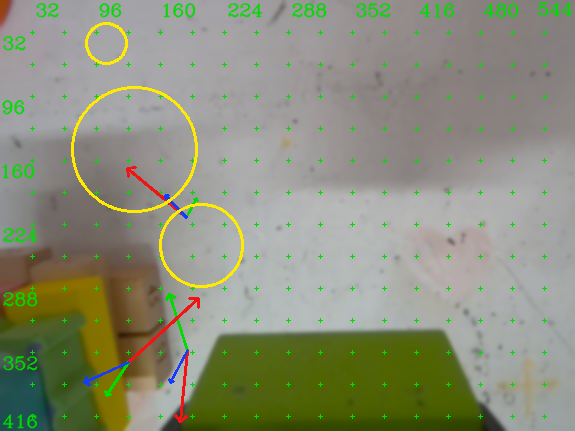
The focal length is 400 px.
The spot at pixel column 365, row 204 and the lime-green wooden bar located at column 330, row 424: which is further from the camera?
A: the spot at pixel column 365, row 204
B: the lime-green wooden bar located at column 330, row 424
A
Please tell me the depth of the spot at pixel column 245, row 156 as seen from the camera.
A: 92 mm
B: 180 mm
B
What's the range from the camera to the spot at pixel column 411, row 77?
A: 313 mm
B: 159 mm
B
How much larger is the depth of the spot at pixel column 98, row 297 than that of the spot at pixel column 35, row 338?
27 mm
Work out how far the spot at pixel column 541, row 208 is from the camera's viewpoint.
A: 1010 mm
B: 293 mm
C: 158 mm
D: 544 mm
C
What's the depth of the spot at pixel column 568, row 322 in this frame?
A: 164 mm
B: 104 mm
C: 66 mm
A
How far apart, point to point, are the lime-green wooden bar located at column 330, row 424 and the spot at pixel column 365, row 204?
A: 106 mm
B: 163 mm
A
